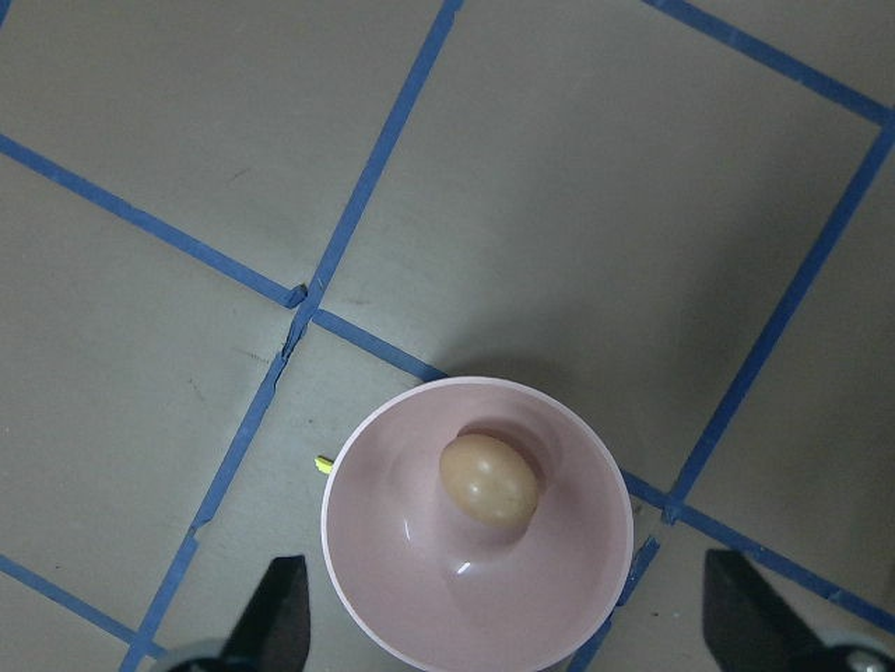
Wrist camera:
gripper-frame offset to the pink bowl at (455,594) ... 1.0 cm left, 10.6 cm down and 19.1 cm forward
the egg at (490,482) forward separation from the gripper tips along the gripper's axis ... 17.4 cm
